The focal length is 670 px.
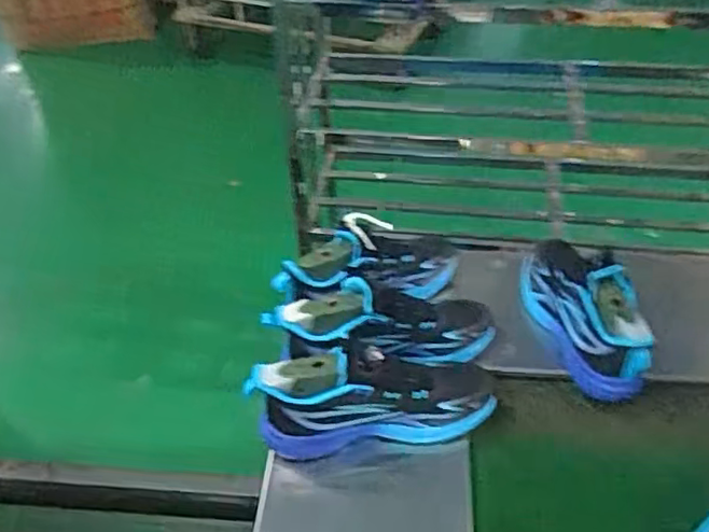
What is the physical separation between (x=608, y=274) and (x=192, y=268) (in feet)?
5.29

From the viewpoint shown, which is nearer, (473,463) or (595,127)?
(473,463)

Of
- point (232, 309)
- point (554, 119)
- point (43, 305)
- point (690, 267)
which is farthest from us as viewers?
point (43, 305)

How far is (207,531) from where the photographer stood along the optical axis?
1.28 m

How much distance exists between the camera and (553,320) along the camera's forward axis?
93.4cm

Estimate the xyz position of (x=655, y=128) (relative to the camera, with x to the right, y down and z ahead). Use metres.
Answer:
(0.552, -0.252, 1.222)

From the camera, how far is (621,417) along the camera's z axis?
0.89 metres

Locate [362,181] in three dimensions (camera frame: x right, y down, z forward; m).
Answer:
(0.018, -0.187, 1.471)

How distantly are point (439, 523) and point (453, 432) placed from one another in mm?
121

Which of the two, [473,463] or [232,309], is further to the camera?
[232,309]

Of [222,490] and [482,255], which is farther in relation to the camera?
[222,490]

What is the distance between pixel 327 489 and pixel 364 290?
26.5cm

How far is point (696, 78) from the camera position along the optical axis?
4.360 ft

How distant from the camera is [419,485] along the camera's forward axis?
864 mm

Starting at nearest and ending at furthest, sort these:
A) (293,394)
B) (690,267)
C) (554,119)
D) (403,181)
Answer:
1. (293,394)
2. (690,267)
3. (554,119)
4. (403,181)

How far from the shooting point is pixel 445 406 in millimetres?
797

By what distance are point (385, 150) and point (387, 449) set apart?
0.85 meters

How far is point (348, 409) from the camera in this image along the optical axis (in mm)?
770

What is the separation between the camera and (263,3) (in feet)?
8.94

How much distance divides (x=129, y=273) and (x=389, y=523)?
1.95 m

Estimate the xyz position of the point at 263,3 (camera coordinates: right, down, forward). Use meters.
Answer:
(-0.372, -1.072, 2.724)

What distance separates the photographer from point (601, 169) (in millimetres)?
1474

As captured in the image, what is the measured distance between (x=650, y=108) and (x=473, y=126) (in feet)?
1.11
